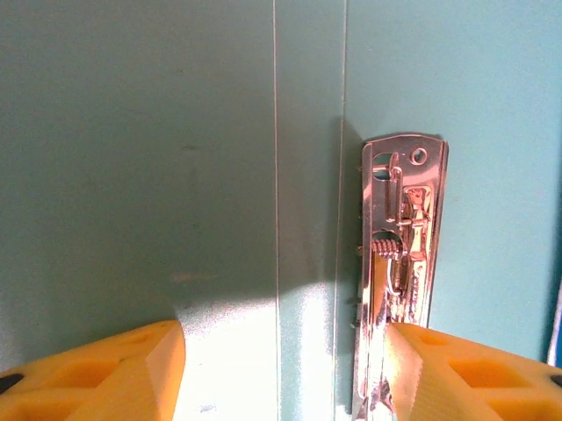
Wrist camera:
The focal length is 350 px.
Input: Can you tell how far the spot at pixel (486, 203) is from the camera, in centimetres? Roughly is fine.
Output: 12 cm.
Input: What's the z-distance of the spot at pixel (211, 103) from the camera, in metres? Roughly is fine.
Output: 0.08 m.
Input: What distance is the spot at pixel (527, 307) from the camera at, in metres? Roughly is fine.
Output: 0.14 m.
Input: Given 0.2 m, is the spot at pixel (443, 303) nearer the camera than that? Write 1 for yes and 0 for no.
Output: 1
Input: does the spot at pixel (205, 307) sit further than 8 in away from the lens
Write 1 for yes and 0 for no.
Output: 0
